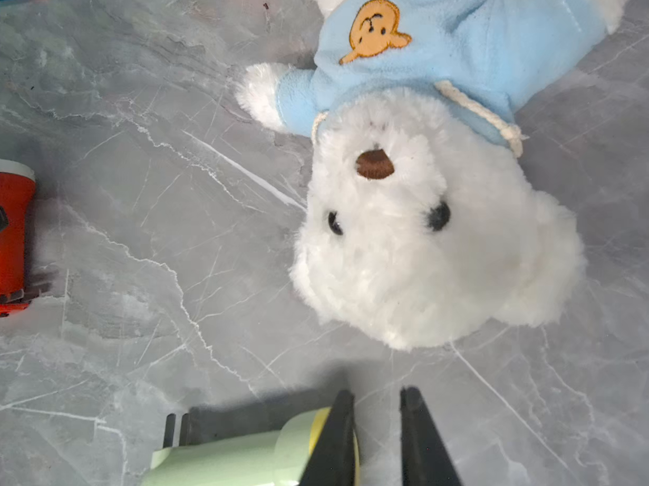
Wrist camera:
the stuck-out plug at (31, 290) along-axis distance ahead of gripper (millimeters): 167
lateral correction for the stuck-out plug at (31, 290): left
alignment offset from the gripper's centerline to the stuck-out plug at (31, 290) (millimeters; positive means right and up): (-279, -100)
